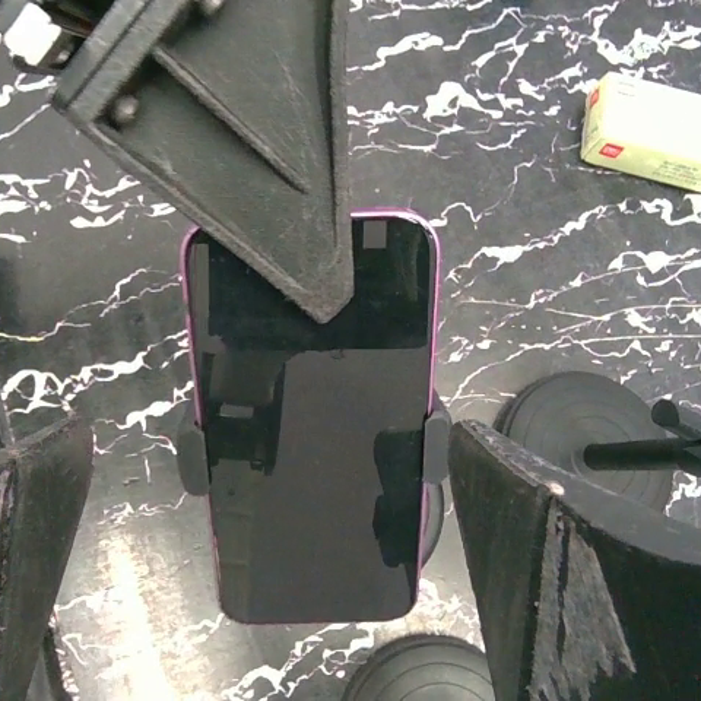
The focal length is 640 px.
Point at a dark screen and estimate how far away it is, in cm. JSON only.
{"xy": [310, 438], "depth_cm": 18.6}
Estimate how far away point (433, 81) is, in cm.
46.9
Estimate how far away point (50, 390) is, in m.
0.397
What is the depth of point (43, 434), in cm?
13.0
